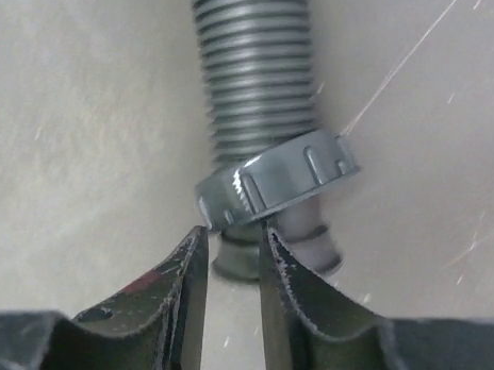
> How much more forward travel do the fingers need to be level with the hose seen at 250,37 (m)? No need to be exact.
0.05 m in the pointing direction.
